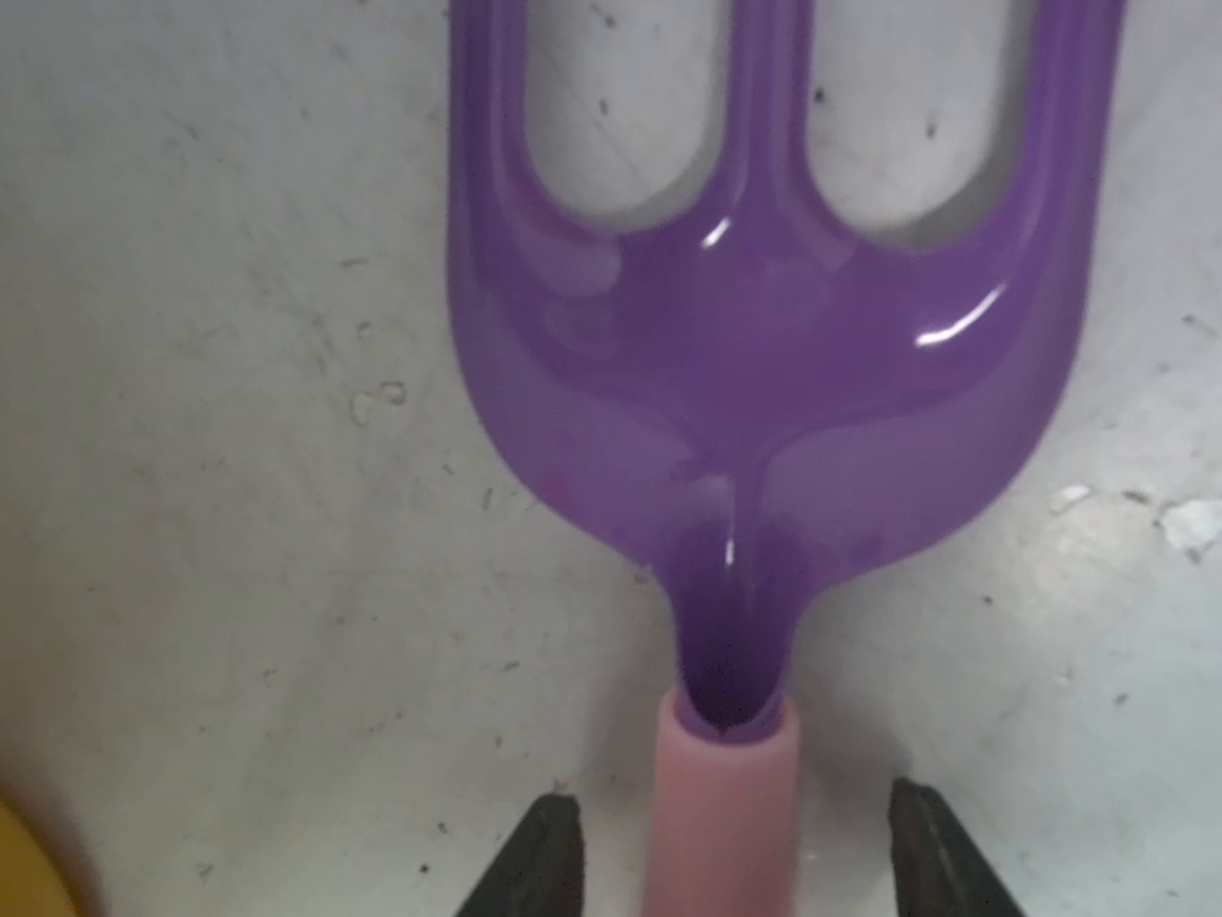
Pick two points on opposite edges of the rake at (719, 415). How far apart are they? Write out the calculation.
Actual size ≈ 6.5 cm
Edges: (477, 415), (1052, 415)
Apparent size = 1052 - 477 = 575 px
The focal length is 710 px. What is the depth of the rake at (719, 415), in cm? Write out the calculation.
Distance = focal length * actual size / apparent size = 710 * 6.5 / 575 = 8.0 cm
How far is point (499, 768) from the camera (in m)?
0.098
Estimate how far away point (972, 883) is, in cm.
7.3
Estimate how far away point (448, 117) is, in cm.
7.7
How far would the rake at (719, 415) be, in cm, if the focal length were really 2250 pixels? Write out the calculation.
Distance = focal length * actual size / apparent size = 2250 * 6.5 / 575 = 25.4 cm
